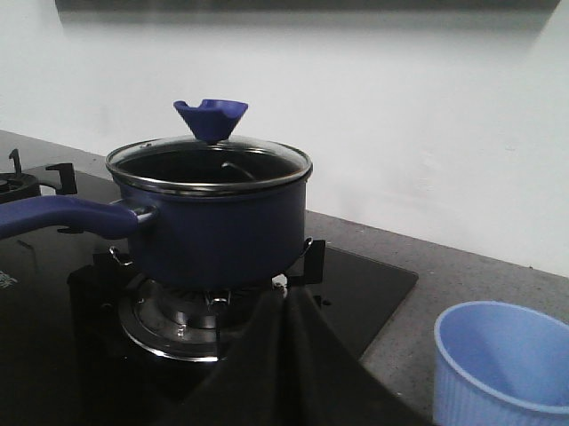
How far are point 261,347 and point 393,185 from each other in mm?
526

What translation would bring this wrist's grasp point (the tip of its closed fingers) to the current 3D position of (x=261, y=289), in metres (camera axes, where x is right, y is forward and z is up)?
(-0.024, 0.266, -0.044)

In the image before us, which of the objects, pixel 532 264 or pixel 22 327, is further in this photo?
pixel 532 264

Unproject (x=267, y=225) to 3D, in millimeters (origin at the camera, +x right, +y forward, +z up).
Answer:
(-16, 329, -17)

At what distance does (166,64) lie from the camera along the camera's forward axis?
2.415ft

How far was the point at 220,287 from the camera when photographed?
333mm

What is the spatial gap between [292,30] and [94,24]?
0.424m

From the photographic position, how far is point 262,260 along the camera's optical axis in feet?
1.111

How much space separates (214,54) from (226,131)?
1.211 ft

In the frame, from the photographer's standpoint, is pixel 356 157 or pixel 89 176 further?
pixel 89 176

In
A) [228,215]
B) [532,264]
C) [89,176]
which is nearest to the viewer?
[228,215]

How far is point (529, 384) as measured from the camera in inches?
9.79

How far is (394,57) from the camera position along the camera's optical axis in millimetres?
536

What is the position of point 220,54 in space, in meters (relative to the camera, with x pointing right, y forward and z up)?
(-0.103, 0.669, 0.229)

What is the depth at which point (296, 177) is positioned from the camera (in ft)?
1.113

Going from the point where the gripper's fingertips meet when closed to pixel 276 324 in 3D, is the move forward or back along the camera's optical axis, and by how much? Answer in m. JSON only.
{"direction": "back", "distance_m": 0.025}

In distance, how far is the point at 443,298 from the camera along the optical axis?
0.457 meters

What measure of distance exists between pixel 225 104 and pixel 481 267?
1.184ft

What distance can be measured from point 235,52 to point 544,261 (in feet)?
1.644

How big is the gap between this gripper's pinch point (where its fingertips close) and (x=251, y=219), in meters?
0.205

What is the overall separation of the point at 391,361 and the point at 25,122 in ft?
3.298

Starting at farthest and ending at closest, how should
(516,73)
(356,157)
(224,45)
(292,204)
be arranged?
(224,45) → (356,157) → (516,73) → (292,204)

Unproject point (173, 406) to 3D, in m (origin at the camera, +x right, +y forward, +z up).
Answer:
(-0.081, 0.310, -0.144)

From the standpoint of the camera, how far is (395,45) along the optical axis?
0.532m

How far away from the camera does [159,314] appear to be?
388 millimetres

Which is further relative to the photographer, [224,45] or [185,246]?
[224,45]

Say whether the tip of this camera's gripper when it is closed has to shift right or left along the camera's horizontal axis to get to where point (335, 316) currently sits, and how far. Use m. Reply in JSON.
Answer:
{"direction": "right", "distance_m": 0.045}
